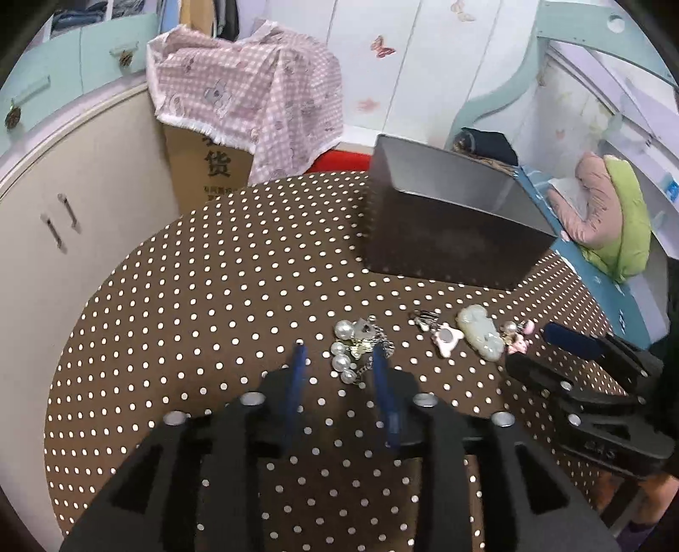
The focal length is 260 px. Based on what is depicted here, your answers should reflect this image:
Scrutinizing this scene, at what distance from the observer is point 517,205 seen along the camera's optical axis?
0.653ft

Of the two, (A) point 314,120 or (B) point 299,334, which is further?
(A) point 314,120

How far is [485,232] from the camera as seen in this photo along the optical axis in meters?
0.150

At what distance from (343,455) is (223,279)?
129 mm

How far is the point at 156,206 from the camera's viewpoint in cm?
76.5

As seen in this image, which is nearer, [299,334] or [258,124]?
[299,334]

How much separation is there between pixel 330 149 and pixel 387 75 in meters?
0.556

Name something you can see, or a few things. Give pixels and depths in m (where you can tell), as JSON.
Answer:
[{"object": "cardboard box", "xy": [208, 169], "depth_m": 0.773}, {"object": "white cabinet", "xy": [63, 234]}]

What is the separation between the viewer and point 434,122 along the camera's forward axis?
4.009ft

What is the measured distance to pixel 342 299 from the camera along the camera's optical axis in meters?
0.168

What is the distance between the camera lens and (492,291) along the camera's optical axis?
0.639ft

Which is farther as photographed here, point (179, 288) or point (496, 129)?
point (496, 129)

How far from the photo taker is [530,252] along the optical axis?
6.32 inches

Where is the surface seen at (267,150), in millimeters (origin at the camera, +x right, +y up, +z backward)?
(-193, 357, -614)

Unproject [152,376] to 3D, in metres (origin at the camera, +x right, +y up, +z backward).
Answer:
(-0.106, -0.052, -0.114)

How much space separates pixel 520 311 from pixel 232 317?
8.72 inches

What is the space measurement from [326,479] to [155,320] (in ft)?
0.443

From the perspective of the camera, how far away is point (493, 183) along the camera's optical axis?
0.213m
